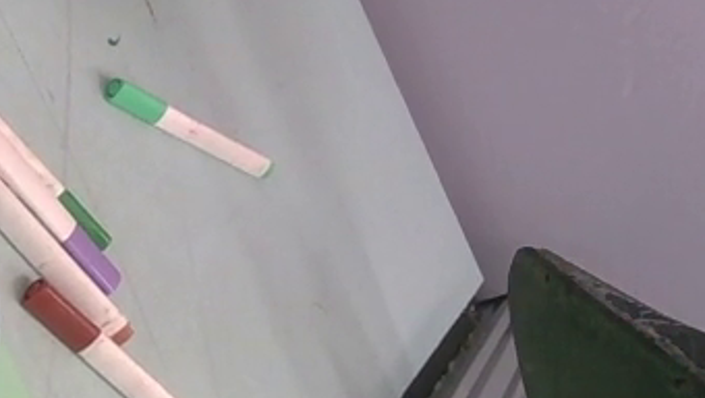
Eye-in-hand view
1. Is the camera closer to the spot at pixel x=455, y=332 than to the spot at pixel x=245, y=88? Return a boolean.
false
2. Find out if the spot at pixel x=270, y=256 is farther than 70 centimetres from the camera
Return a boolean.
false
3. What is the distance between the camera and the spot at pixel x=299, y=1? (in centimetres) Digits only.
64.4
